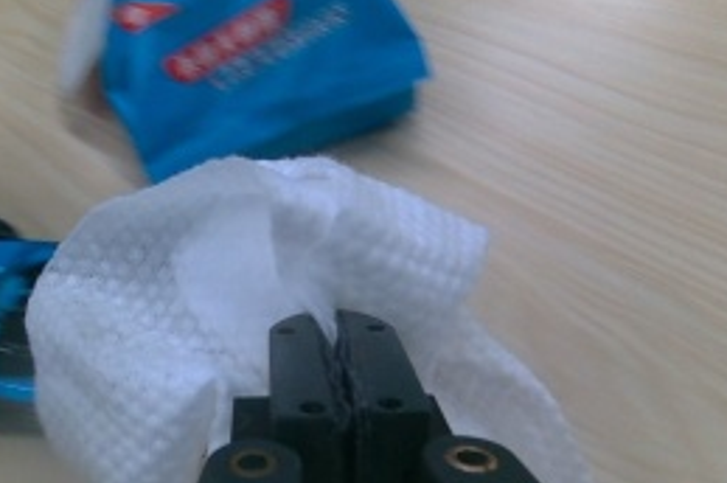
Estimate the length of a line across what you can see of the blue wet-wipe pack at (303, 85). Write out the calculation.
Physical size ~ 12.0 cm
Edges: (105, 85), (414, 85)
Size in pixels = 414 - 105 = 309 px
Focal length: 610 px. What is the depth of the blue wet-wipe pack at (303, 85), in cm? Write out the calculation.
Depth = focal length * physical size / size in pixels = 610 * 12.0 / 309 = 23.7 cm
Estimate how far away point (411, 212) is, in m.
0.106
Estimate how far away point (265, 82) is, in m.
0.220
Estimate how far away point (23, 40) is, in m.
0.356
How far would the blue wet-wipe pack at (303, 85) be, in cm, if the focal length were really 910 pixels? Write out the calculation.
Depth = focal length * physical size / size in pixels = 910 * 12.0 / 309 = 35.3 cm
